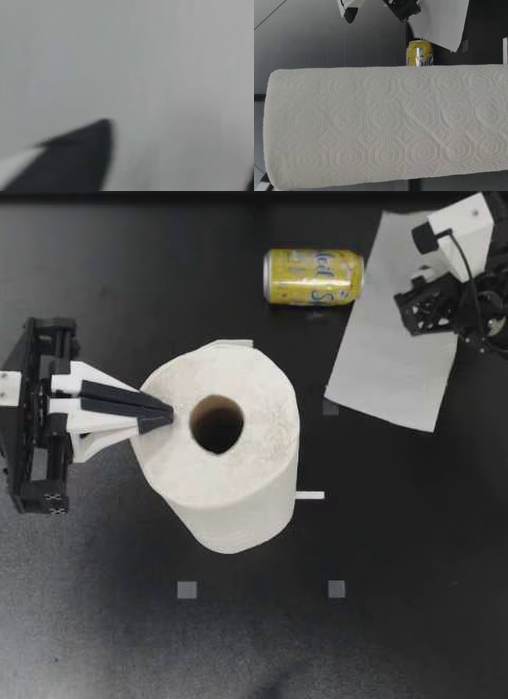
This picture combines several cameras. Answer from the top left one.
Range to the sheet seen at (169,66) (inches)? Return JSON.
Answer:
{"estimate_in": 7.8}
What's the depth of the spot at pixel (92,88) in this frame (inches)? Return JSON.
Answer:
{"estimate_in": 7.6}
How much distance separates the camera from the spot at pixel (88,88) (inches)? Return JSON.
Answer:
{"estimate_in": 7.6}
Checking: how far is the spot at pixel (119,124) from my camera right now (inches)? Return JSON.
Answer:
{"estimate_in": 7.5}
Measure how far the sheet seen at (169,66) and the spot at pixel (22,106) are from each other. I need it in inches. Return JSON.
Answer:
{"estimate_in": 1.9}
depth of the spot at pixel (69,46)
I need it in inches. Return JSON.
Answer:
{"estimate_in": 7.8}
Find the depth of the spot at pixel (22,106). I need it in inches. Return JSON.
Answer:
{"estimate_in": 7.5}
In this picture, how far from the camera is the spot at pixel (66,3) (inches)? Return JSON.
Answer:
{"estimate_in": 8.0}
